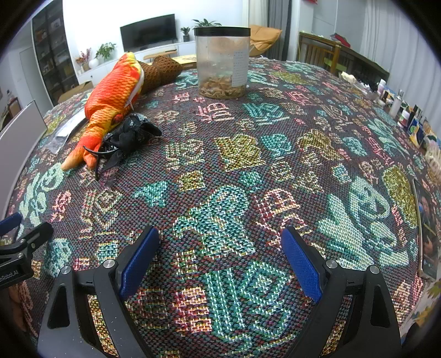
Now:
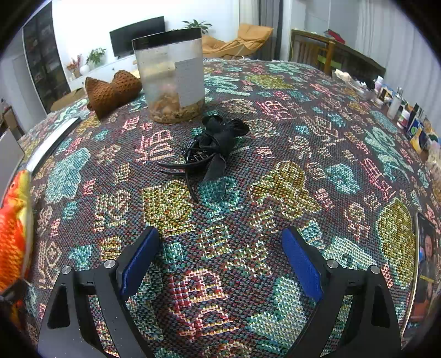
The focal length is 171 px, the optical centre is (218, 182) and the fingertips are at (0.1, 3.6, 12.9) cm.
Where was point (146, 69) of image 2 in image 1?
[208, 53]
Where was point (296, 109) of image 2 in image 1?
[315, 99]
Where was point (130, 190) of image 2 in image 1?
[202, 139]
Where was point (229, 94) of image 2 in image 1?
[261, 83]
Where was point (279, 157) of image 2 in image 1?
[310, 127]
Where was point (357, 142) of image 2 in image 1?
[362, 126]
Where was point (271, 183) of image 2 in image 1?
[310, 138]
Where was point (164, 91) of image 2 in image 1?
[216, 73]
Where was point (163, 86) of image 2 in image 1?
[217, 69]
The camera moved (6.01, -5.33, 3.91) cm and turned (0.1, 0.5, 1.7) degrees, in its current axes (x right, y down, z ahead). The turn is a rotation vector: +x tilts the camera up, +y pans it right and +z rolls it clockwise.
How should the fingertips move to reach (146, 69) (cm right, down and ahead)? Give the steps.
In image 1: (208, 53)
Lens distortion: too large to triangulate
Depth: about 15.4 cm
Right of the camera: about -8.4 cm
Down from the camera: about -13.2 cm
From the fingertips = (right, down, depth) - fingertips = (-8.4, -13.2, 15.4) - (0.1, 3.6, 12.9) = (-8.5, -16.8, 2.5) cm
If I closed now, would that point be between the fingertips? no
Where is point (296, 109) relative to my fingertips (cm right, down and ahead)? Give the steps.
In image 1: (315, 99)
Lens distortion: too large to triangulate
Depth: about 22.5 cm
Right of the camera: about 12.1 cm
Down from the camera: about -11.2 cm
From the fingertips = (right, down, depth) - fingertips = (12.1, -11.2, 22.5) - (0.1, 3.6, 12.9) = (12.0, -14.8, 9.6) cm
If I closed now, would that point be between the fingertips? no
